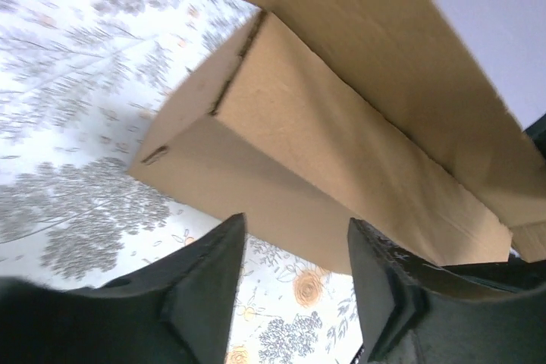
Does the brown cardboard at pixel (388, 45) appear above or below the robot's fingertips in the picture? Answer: above
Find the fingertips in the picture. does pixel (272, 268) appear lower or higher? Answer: lower
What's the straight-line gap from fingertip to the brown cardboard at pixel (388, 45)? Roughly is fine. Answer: 0.09 m
